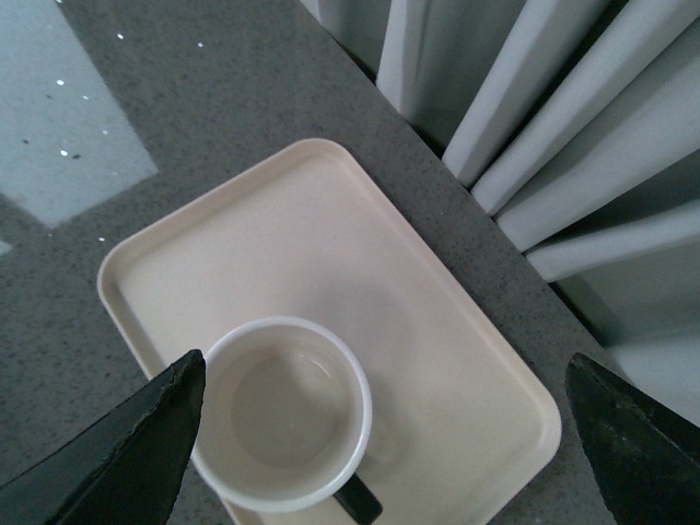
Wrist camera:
Input: the depth at the spot at (536, 474)?
Output: 30.2 cm.
Input: Estimate how far from the lens the spot at (419, 382) is.
Output: 31.5 cm.
Input: Which sits closer to the camera, the spot at (258, 86) or the spot at (45, 451), in this frame?
Output: The spot at (45, 451).
